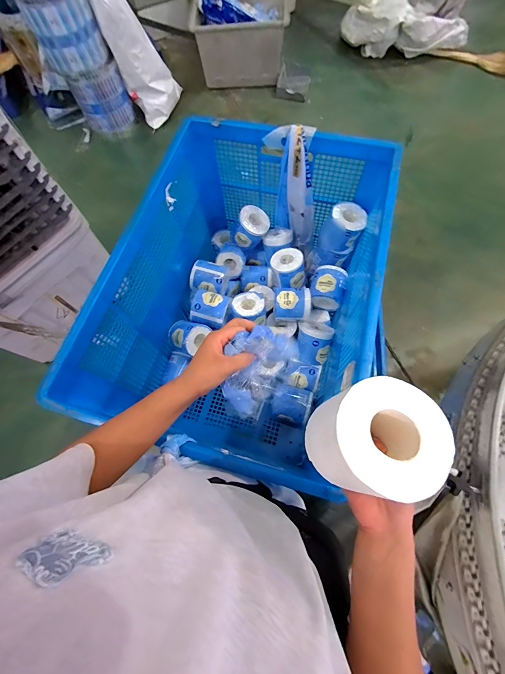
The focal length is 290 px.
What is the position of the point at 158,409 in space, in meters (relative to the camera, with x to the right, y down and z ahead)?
(-0.122, 0.094, 0.381)

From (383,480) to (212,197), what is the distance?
980 millimetres

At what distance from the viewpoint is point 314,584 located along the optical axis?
278 millimetres

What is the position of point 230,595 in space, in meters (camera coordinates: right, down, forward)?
(-0.017, 0.192, 0.219)

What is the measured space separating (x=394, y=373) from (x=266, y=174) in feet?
4.004

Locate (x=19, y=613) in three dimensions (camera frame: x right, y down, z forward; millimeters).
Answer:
(-135, 160, 171)

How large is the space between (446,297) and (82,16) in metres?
2.814

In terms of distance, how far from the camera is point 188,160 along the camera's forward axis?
796mm

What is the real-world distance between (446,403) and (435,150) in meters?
2.254

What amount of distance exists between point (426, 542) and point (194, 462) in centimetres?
56.0

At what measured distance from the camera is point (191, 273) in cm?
95.4

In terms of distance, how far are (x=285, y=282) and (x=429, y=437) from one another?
75.3 centimetres

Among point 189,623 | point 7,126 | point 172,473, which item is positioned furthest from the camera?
point 7,126

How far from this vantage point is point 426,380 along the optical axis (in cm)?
150.4

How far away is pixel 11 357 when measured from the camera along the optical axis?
1631mm

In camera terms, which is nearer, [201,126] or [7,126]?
[201,126]

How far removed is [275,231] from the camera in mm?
1007

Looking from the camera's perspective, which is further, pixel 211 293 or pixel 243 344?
pixel 211 293

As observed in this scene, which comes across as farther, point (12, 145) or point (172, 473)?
point (12, 145)

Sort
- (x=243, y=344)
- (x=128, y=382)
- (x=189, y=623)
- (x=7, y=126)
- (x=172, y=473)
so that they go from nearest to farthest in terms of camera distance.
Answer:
(x=189, y=623) → (x=172, y=473) → (x=243, y=344) → (x=128, y=382) → (x=7, y=126)

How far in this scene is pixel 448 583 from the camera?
2.006ft

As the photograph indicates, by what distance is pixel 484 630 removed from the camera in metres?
0.548

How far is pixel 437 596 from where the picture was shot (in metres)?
0.650
